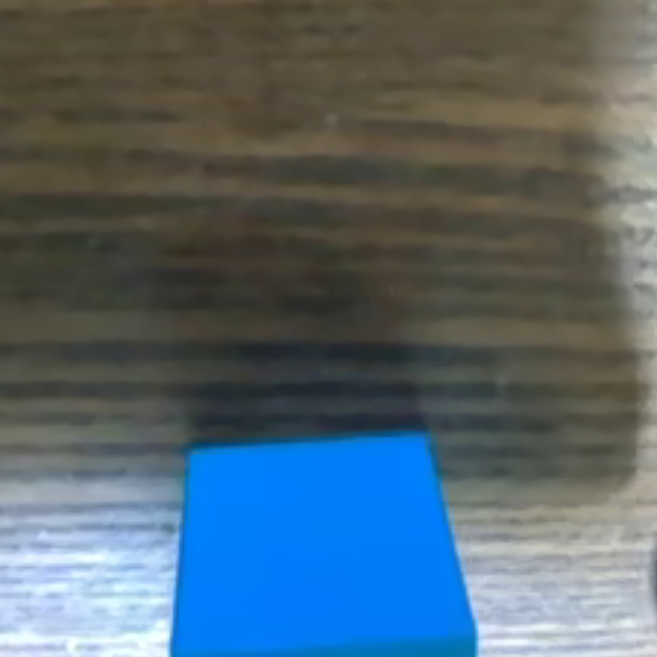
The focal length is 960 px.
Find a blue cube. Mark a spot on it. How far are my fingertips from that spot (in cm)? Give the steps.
Where the fingertips would meet: pixel (259, 531), depth ≈ 9.9 cm
Blue cube: pixel (324, 640), depth ≈ 7.9 cm
Forward = object depth − fingertip depth = 7.9 − 9.9 = -2.0 cm
Right of the fingertips ≈ 0.5 cm
Down from the fingertips ≈ 0.3 cm
Distance = √(forward² + right² + down²) = √((-2.0)² + 0.5² + 0.3²) = 2.1 cm
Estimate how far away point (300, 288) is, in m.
0.094
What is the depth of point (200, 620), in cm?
8.2
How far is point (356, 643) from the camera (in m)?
0.079
